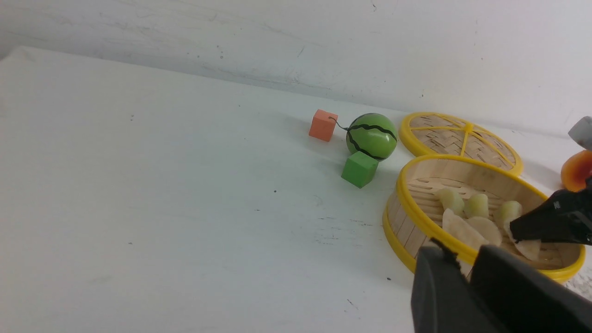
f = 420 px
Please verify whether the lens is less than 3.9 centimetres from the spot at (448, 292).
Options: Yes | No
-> No
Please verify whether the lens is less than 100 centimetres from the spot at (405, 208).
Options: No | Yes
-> Yes
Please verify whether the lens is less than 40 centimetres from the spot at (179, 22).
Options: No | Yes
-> No
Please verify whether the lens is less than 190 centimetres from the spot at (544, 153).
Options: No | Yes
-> Yes
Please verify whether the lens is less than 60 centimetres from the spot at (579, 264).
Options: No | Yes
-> Yes
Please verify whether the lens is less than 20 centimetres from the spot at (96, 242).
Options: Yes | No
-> No
